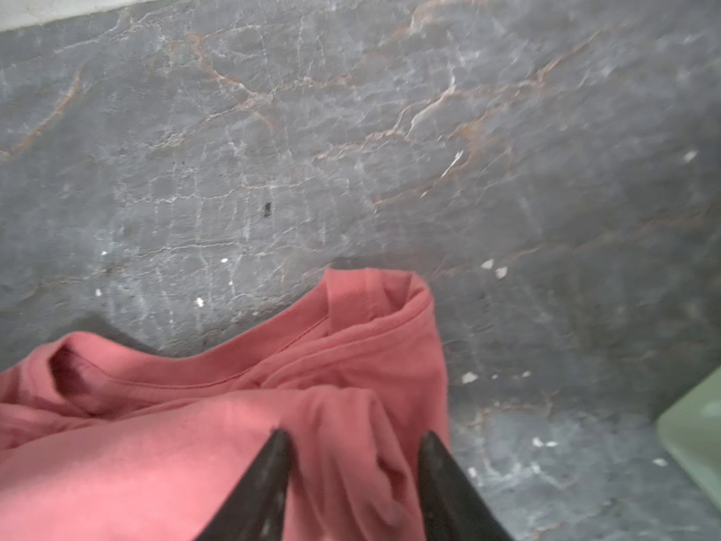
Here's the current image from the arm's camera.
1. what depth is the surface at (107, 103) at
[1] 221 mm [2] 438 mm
[1]
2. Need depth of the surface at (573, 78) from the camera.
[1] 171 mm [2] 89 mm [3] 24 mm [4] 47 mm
[1]
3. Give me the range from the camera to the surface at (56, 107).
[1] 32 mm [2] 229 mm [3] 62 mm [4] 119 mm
[2]
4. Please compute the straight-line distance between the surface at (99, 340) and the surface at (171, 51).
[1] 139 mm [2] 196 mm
[2]
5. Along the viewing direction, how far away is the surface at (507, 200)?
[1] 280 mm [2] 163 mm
[2]
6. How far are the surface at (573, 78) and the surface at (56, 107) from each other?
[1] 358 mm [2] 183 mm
[1]
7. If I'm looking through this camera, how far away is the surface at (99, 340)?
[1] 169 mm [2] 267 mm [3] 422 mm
[1]
